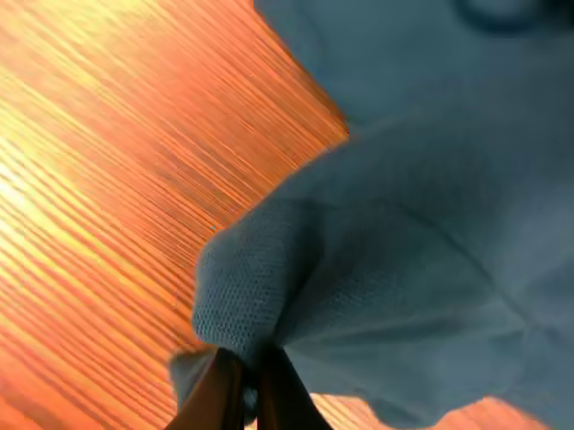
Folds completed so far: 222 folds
Q: What's the range from the camera to point (32, 92)?
A: 17.4 centimetres
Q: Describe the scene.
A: A crumpled blue-grey cloth lies across an orange, wood-like surface with fine lines running through it. Dark gripper tips reach in from the bottom edge and touch the cloth. The image is a little blurry, with bright light shining on the left side.
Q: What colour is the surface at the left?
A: The surface at the left is orange with a bright yellowish glare.
Q: What's the depth to point (20, 83)?
A: 17.2 centimetres
Q: I'm trying to figure out if point (470, 392) or the blue fabric at (445, 215) is closer to the camera. Which?
A: the blue fabric at (445, 215)
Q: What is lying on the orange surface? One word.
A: Cloth.
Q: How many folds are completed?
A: 222 folds have been completed so far.
